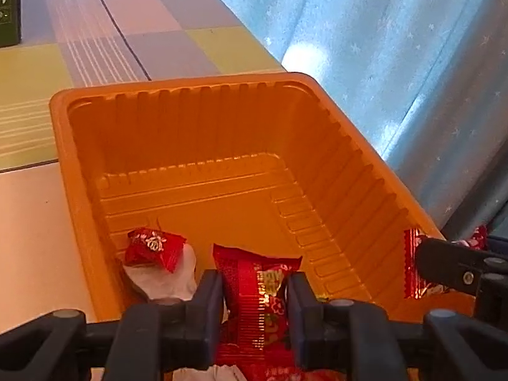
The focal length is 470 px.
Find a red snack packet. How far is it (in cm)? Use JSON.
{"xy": [149, 245], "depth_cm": 27.9}
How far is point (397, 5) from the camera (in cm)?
84.3
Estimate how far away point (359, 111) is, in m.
1.00
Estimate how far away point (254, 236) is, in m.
0.34
